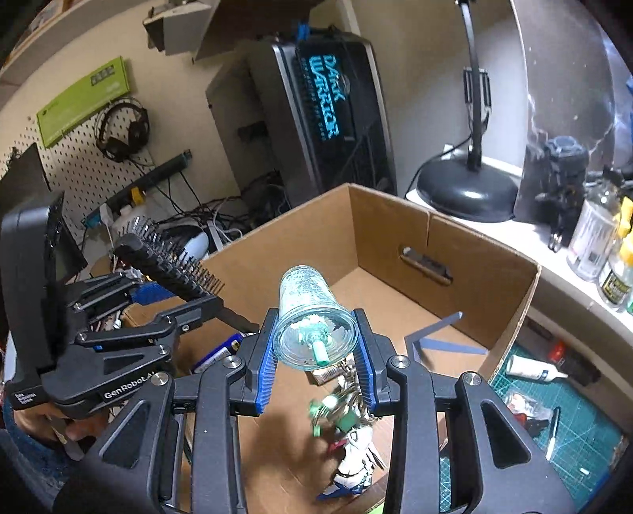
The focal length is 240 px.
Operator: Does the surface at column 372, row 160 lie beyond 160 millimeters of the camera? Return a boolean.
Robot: True
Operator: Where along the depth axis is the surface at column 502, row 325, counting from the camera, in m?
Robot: 0.209 meters
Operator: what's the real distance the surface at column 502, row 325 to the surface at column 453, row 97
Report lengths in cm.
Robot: 36.1 centimeters
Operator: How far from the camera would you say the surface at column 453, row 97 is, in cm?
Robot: 30.1 centimeters
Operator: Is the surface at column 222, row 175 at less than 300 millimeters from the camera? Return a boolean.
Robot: False
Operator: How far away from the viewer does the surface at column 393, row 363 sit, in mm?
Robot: 74 millimeters
